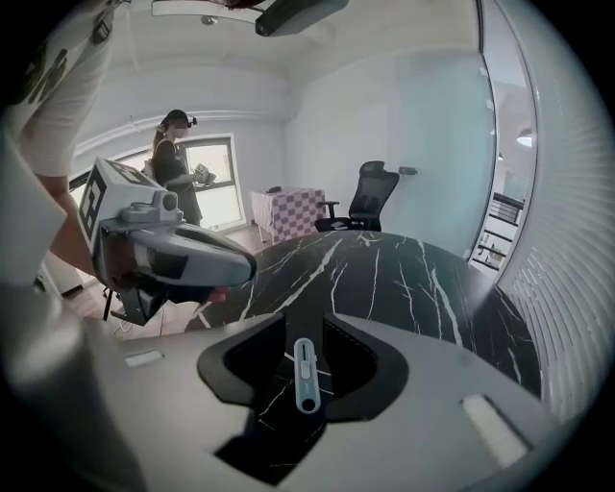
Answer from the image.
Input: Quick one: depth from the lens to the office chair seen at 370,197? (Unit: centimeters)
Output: Roughly 148.4 cm
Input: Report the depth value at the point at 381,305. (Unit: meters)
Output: Roughly 0.260 m
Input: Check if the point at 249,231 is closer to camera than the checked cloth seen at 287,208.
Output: No
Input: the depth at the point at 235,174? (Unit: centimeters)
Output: Roughly 258.0 cm
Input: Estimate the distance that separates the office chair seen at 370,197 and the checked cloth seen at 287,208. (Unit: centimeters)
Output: Roughly 90.6 cm
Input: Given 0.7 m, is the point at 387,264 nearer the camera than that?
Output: Yes
